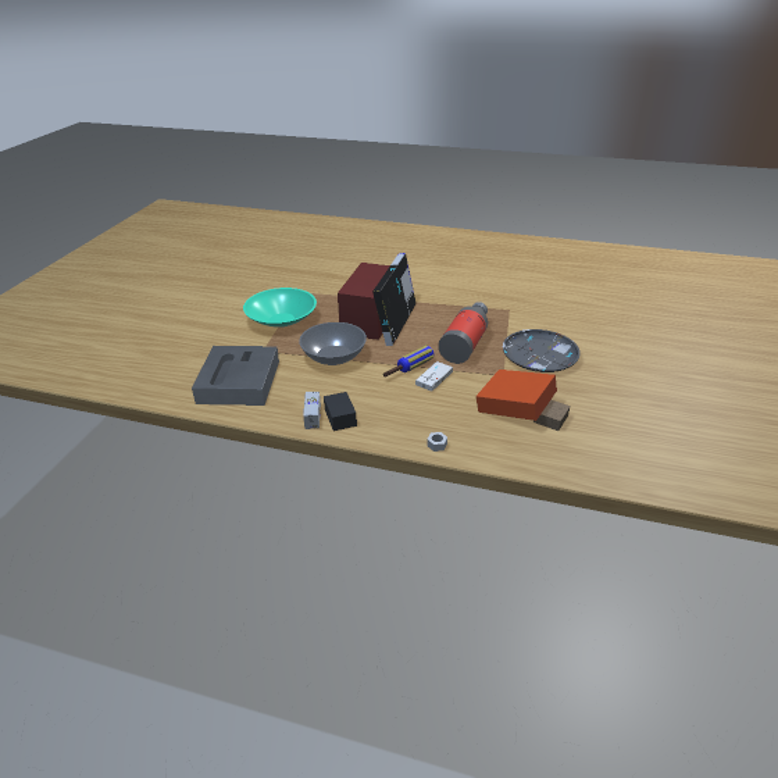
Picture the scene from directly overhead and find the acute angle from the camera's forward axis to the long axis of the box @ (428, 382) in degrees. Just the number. 35
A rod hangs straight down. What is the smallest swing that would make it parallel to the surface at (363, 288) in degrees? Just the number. 90
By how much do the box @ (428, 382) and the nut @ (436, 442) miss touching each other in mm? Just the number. 114
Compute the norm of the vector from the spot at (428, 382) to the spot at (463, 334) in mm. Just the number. 107
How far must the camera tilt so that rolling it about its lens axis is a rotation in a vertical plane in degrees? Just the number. 36
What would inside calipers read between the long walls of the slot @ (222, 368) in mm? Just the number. 21
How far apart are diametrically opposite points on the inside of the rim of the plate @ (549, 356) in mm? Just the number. 123
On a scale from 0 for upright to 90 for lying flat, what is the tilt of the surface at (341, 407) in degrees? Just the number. 89
